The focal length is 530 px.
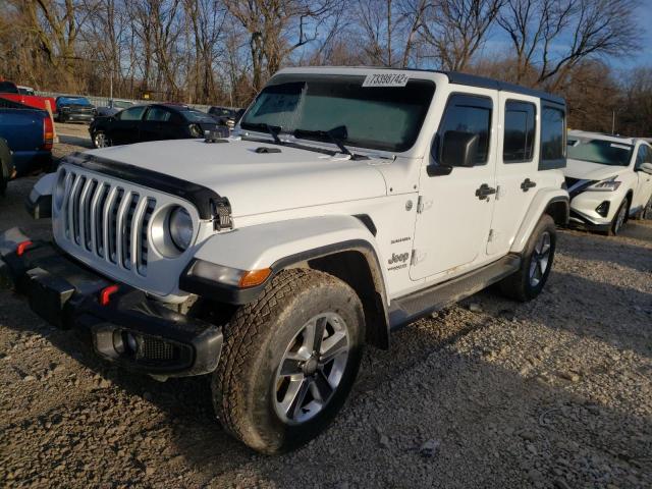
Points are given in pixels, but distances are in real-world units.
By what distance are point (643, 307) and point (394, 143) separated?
3.73m

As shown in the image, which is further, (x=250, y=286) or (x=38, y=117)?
(x=38, y=117)

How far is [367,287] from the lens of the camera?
9.70 feet

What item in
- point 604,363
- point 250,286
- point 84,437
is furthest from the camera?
point 604,363

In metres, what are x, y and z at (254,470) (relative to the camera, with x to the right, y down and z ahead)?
(-0.35, 1.09, 2.57)

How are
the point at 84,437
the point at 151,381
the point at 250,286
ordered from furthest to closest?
the point at 151,381
the point at 84,437
the point at 250,286

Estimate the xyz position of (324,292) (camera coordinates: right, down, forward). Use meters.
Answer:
(-0.01, 0.23, 2.55)

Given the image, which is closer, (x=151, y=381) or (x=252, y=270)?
(x=252, y=270)

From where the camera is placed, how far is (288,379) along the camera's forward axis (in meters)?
2.75

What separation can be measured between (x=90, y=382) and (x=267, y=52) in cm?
2703

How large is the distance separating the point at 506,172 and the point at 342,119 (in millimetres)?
1546

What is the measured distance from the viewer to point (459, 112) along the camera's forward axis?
3691 millimetres

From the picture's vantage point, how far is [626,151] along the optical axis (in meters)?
9.80

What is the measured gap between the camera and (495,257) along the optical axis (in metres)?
4.61

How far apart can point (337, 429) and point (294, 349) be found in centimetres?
60

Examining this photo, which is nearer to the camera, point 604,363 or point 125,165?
point 125,165

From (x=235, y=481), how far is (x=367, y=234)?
4.42ft

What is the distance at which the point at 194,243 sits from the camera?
2.36 m

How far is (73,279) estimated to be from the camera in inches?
103

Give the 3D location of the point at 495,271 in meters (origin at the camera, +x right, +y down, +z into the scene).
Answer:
(1.40, 0.22, 4.41)

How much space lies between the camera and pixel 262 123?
13.2 ft

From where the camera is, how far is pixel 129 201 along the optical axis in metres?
2.57

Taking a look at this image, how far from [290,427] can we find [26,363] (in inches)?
73.9
